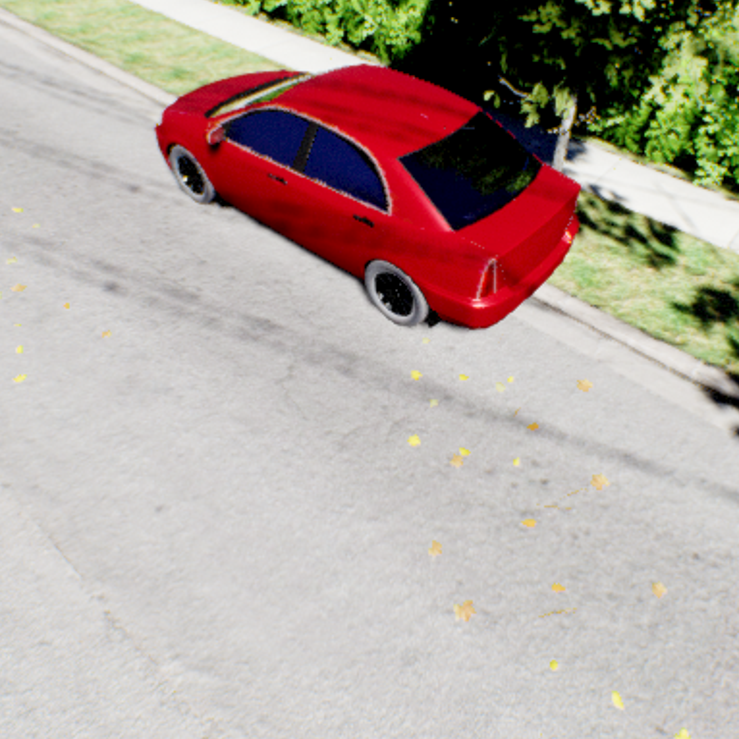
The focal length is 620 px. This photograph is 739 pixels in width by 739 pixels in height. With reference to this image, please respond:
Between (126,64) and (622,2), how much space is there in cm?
794

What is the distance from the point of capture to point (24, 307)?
19.7ft

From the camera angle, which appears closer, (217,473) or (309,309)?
(217,473)

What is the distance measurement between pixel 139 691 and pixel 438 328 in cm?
355

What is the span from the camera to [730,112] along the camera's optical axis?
6685 millimetres

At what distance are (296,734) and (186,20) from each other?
11.5 meters

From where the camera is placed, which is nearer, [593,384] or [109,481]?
[109,481]

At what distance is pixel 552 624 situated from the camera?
4109mm

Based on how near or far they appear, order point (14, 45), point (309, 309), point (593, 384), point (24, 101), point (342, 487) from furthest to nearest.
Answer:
point (14, 45)
point (24, 101)
point (309, 309)
point (593, 384)
point (342, 487)

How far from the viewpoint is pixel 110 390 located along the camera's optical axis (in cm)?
536

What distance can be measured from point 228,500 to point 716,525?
11.7 feet

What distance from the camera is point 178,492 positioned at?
15.5 ft

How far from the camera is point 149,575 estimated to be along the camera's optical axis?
14.3 feet

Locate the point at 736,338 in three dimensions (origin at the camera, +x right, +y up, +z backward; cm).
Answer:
(350, 30, -563)

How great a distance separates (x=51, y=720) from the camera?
12.6 ft

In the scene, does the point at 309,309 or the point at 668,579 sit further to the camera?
the point at 309,309

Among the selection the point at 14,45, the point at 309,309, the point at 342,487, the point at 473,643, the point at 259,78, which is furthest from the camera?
the point at 14,45

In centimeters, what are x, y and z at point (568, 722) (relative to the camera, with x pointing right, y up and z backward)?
(116, -200, -376)

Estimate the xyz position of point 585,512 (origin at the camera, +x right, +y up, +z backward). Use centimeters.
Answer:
(161, -103, -461)

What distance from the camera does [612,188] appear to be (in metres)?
7.38

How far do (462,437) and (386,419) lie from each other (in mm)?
629

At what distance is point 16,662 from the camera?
403 centimetres

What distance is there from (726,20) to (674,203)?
9.97 feet
